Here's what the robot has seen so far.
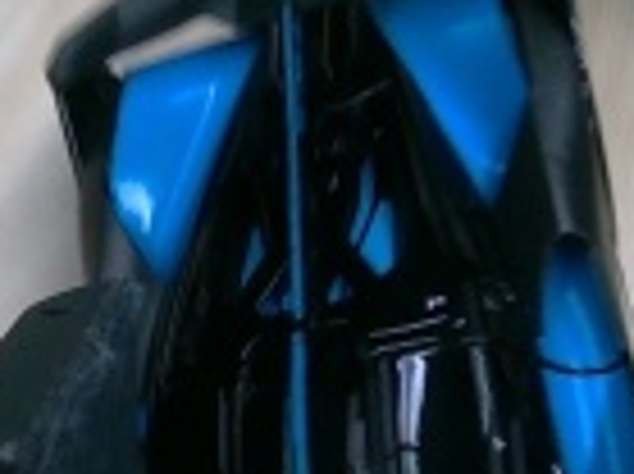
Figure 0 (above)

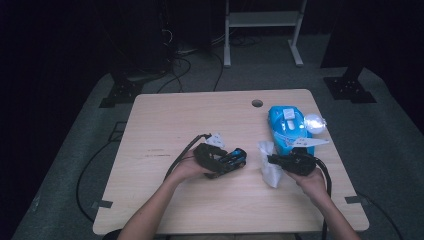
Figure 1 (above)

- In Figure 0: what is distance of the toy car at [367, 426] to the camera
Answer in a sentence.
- From the lens, the toy car at [367, 426] is about 87 mm away.
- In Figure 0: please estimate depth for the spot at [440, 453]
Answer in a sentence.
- The image puts the spot at [440, 453] at a depth of 86 mm.
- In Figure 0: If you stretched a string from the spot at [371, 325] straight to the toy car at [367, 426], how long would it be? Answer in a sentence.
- As the crow flies, the spot at [371, 325] to the toy car at [367, 426] is 9 mm.
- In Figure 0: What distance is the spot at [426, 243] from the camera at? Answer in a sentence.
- The camera depth at the spot at [426, 243] is 92 mm.
